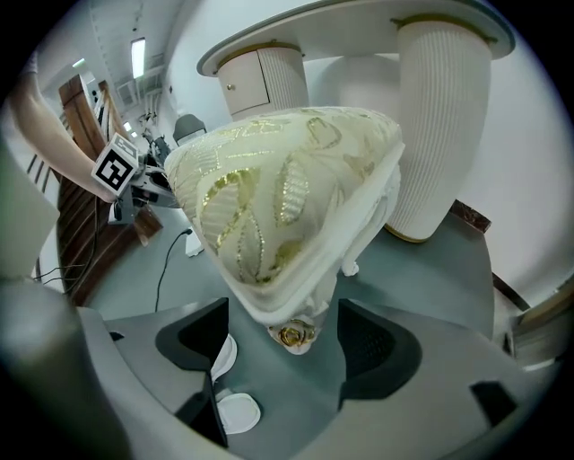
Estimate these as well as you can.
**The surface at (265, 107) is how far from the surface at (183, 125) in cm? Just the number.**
187.8

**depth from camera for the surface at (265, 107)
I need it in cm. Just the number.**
42.6

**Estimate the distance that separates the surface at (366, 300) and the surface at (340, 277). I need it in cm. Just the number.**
10.6

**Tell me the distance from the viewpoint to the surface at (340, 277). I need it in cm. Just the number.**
40.0

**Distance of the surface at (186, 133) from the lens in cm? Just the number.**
142.3

